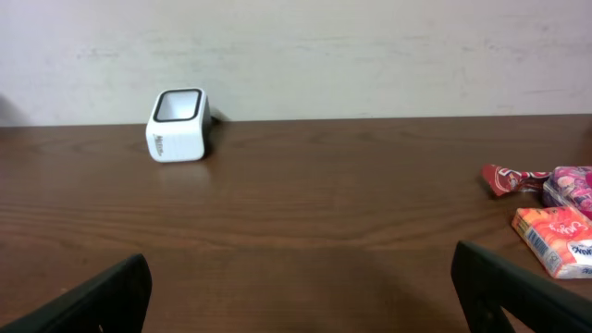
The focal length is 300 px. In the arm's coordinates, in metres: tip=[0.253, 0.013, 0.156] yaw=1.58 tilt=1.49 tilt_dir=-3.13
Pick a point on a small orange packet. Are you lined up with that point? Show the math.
Small orange packet: pixel (553, 229)
Where the gripper would land, going straight down: below the image
Error right in the image ≈ 0.247 m
Error up in the image ≈ 0.160 m
Image right, in the arm's axes = (cos(yaw), sin(yaw)) = (cos(1.58), sin(1.58)) = (-0.009, 1.000)
Image up, in the arm's axes = (-sin(yaw), cos(yaw)) = (-1.000, -0.009)
Move = error right × image right + error up × image up = 0.247 × (-0.009, 1.000) + 0.160 × (-1.000, -0.009) = (-0.162, 0.246) m
Target = tip + move = (0.253, 0.013) + (-0.162, 0.246) = (0.091, 0.259) m
Distance to move = √((-0.162)² + 0.246²) = 0.295 m
Lined up (within 0.02 m)? 0.295 ≥ 0.02, so no
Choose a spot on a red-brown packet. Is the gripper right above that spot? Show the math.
Red-brown packet: pixel (509, 180)
Where the gripper would land, going straight down: below the image
Error right in the image ≈ 0.251 m
Error up in the image ≈ 0.239 m
Image right, in the arm's axes = (cos(yaw), sin(yaw)) = (cos(1.58), sin(1.58)) = (-0.009, 1.000)
Image up, in the arm's axes = (-sin(yaw), cos(yaw)) = (-1.000, -0.009)
Move = error right × image right + error up × image up = 0.251 × (-0.009, 1.000) + 0.239 × (-1.000, -0.009) = (-0.241, 0.249) m
Target = tip + move = (0.253, 0.013) + (-0.241, 0.249) = (0.012, 0.262) m
Distance to move = √((-0.241)² + 0.249²) = 0.347 m
Lined up (within 0.02 m)? 0.347 ≥ 0.02, so no
